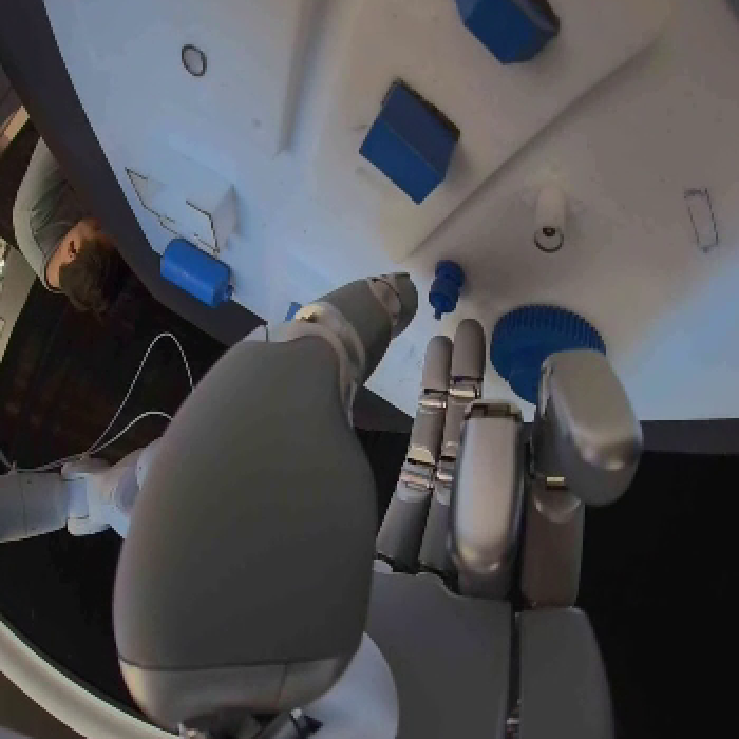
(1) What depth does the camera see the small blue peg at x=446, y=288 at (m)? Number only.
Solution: 0.125
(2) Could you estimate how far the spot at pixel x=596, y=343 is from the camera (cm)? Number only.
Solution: 11.6
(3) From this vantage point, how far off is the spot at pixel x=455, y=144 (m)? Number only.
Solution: 0.073
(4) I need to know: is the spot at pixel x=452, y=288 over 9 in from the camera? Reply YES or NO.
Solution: NO
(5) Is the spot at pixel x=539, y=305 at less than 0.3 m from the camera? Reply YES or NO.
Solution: YES
